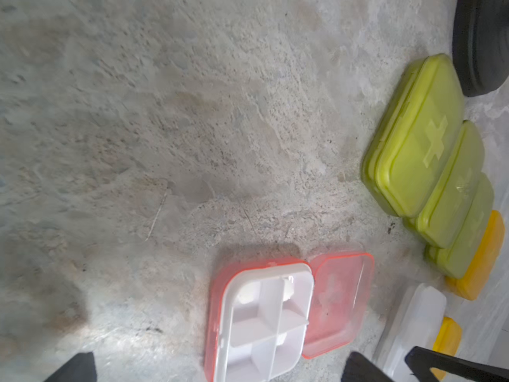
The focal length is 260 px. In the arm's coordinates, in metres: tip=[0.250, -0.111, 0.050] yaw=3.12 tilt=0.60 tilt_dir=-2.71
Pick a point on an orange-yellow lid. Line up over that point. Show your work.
Orange-yellow lid: at (467, 286)
Going straight down, the gripper lands at: (177, 309)
Gap right in the picture ≈ 0.340 m
Gap up in the picture ≈ -0.072 m (as if seen from straight overhead; perspective puts the point's pixel above the landing spot)
Picture right, in the arm's axes = (cos(yaw), sin(yaw)) = (cos(3.12), sin(3.12)) = (-1.000, 0.022)
Picture up, in the arm's axes = (-sin(yaw), cos(yaw)) = (-0.022, -1.000)
Move = gap right · picture right + gap up · picture up = 0.340 · (-1.000, 0.022) + (-0.072) · (-0.022, -1.000) = (-0.338, 0.079) m
New position = tip + move = (0.250, -0.111) + (-0.338, 0.079) = (-0.088, -0.032) m
Distance to move = √((-0.338)² + 0.079²) = 0.347 m
Lined up before the move (within 0.02 m)? 0.347 ≥ 0.02, so no
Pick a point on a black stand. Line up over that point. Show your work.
Black stand: at (498, 3)
Going straight down, the gripper lands at: (177, 309)
Gap right in the picture ≈ 0.264 m
Gap up in the picture ≈ 0.174 m
Picture right, in the arm's axes = (cos(yaw), sin(yaw)) = (cos(3.12), sin(3.12)) = (-1.000, 0.022)
Picture up, in the arm's axes = (-sin(yaw), cos(yaw)) = (-0.022, -1.000)
Move = gap right · picture right + gap up · picture up = 0.264 · (-1.000, 0.022) + 0.174 · (-0.022, -1.000) = (-0.268, -0.168) m
New position = tip + move = (0.250, -0.111) + (-0.268, -0.168) = (-0.018, -0.279) m
Distance to move = √((-0.268)² + (-0.168)²) = 0.316 m
Lined up before the move (within 0.02 m)? 0.316 ≥ 0.02, so no
